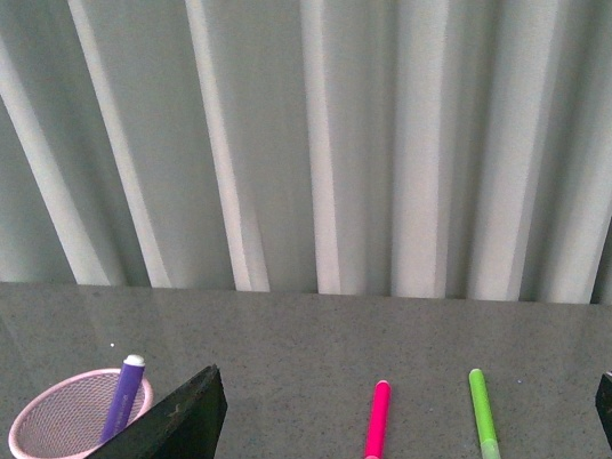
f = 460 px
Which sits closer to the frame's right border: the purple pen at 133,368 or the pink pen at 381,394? the pink pen
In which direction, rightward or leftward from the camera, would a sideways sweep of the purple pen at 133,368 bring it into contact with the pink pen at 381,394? rightward
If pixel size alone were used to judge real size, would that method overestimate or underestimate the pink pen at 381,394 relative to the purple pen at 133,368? underestimate
